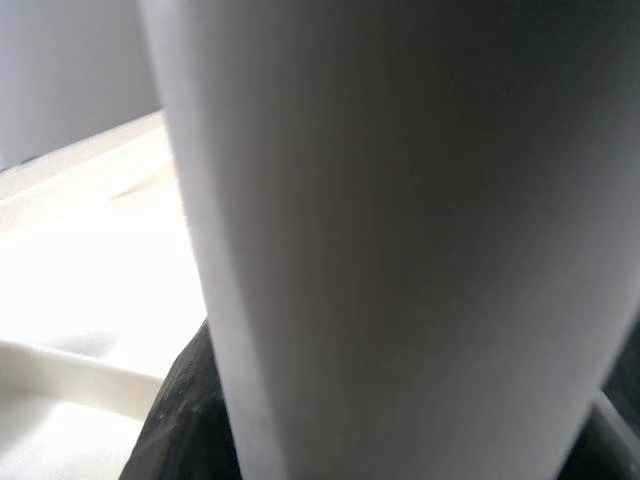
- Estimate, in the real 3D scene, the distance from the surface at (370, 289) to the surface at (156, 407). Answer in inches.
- 1.4 inches
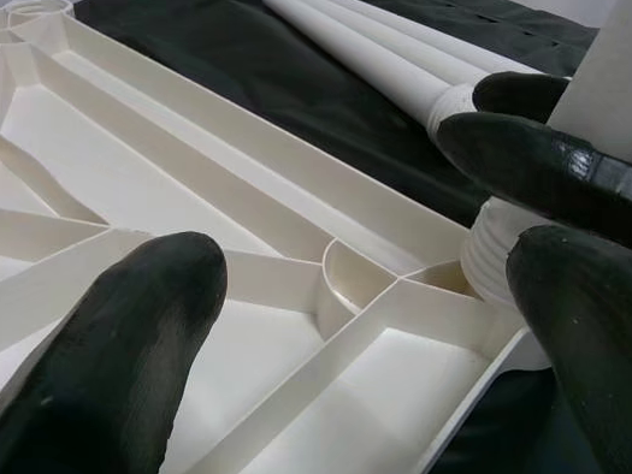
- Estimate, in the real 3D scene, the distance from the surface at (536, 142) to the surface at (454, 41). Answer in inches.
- 11.7 inches
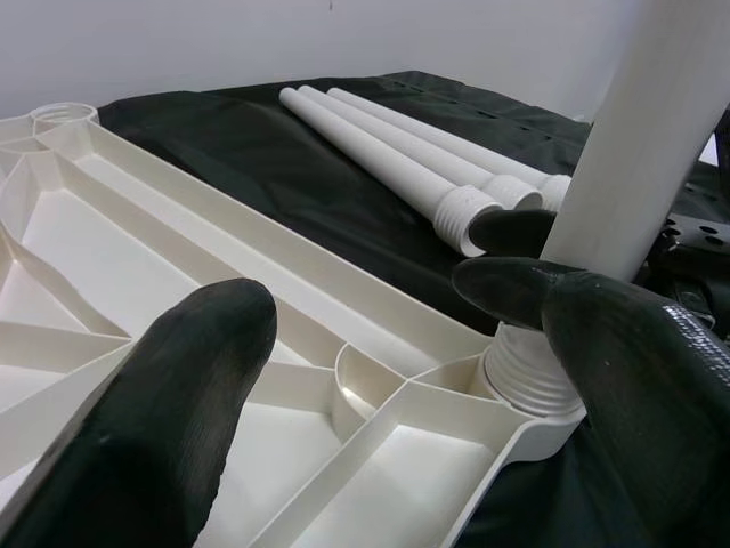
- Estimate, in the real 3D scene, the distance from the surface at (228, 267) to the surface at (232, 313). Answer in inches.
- 7.5 inches
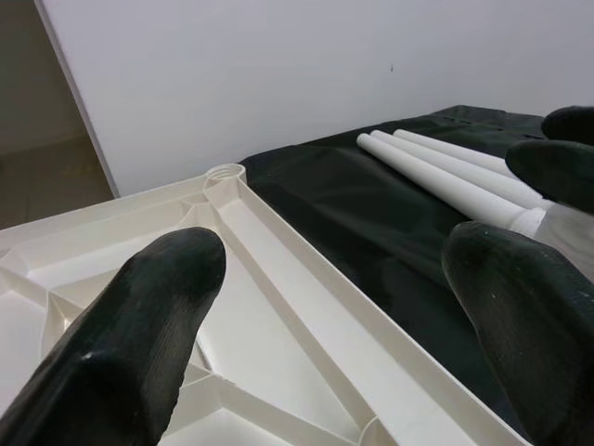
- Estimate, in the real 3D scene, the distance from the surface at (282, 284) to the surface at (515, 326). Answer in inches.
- 10.1 inches
